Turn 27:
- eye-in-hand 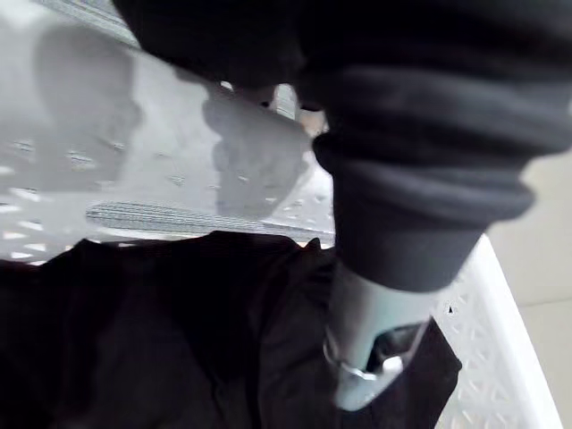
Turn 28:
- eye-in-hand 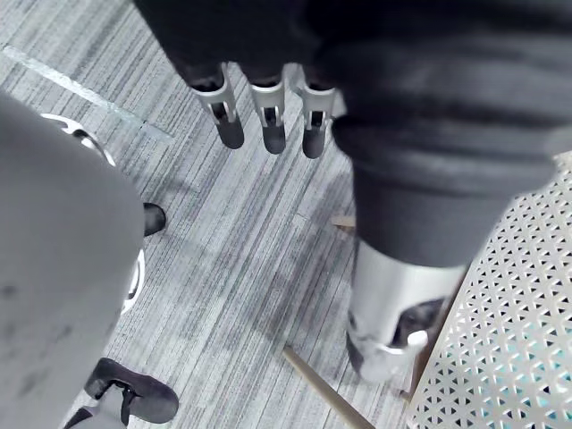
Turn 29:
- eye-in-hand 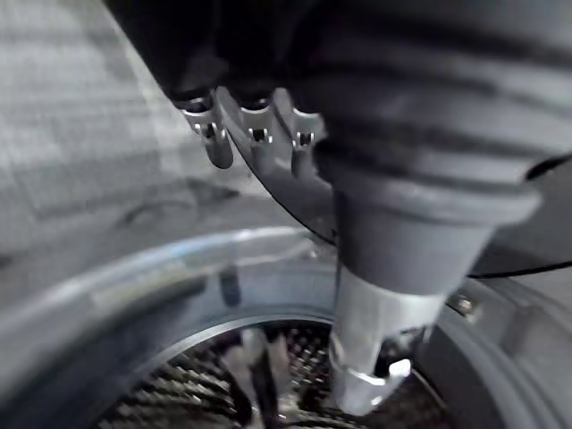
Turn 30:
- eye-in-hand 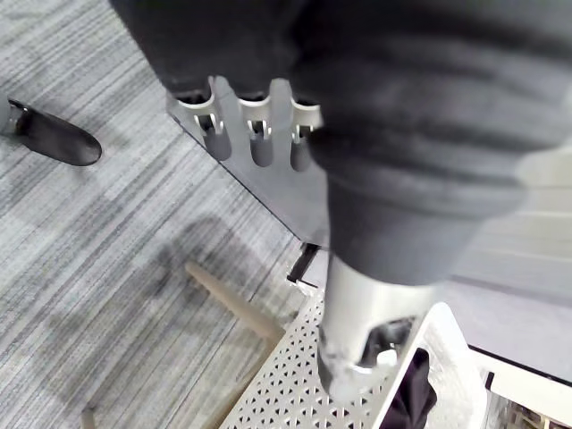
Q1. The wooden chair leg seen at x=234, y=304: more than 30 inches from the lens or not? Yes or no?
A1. No

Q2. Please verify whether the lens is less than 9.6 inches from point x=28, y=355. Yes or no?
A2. No

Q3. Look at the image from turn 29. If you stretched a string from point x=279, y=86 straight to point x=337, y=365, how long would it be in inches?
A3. 3.5 inches

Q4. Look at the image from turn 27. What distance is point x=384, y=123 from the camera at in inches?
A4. 1.7 inches

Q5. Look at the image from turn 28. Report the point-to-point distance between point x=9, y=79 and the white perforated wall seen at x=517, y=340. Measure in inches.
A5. 32.2 inches

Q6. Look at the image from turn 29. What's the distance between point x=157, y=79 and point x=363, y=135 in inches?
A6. 3.2 inches

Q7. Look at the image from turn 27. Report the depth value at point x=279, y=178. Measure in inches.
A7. 5.4 inches

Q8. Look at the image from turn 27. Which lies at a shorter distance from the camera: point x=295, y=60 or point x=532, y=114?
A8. Point x=532, y=114

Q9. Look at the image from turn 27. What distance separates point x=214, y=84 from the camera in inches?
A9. 3.0 inches

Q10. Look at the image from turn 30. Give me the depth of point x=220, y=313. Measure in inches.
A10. 27.4 inches

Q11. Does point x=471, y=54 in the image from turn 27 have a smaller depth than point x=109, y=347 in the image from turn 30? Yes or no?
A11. Yes

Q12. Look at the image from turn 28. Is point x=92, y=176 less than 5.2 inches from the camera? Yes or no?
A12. Yes

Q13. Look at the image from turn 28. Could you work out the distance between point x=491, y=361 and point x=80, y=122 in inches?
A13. 28.2 inches

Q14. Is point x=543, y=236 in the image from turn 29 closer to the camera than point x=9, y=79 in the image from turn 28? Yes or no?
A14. Yes

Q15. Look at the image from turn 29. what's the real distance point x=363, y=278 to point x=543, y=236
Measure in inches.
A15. 6.1 inches

